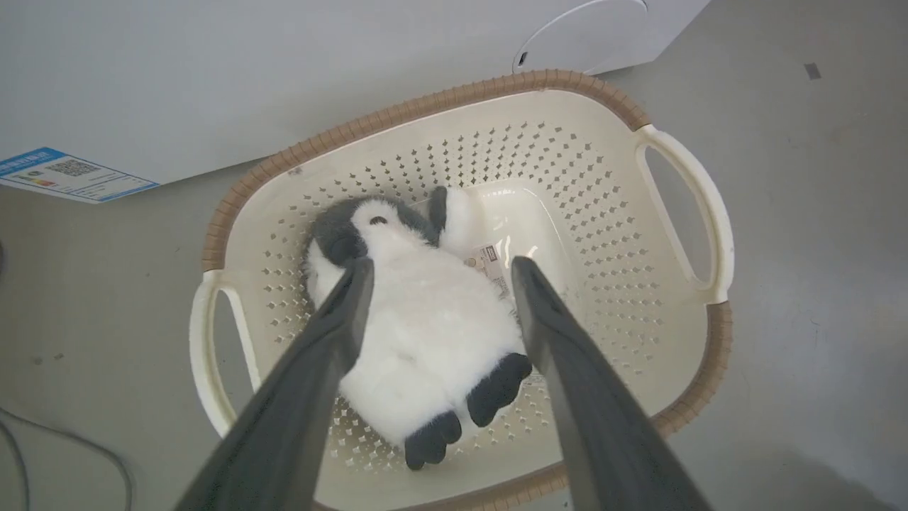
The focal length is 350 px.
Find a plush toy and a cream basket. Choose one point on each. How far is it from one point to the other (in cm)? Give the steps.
Plush toy: at (440, 371), depth ≈ 22.5 cm
Cream basket: at (537, 137), depth ≈ 27.1 cm
Gap in the image plane ≈ 18.3 cm
Depth gap = 27.1 - 22.5 = 4.6 cm
Straight-line distance = √(gap in the image plane² + depth gap²) = √(18.3² + 4.6²) = 18.9 cm
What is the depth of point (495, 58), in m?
0.271
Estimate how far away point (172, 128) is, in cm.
26.7
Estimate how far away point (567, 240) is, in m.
0.334
